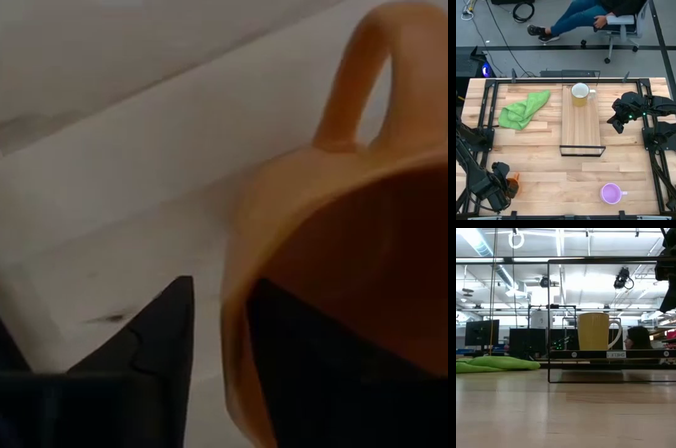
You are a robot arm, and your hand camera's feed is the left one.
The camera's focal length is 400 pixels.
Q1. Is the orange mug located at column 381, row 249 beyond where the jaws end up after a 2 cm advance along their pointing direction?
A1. yes

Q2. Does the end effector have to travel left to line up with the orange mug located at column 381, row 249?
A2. no

